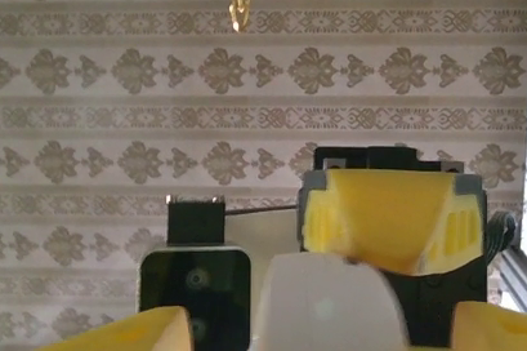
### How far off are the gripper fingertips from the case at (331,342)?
That's about 1.0 cm.

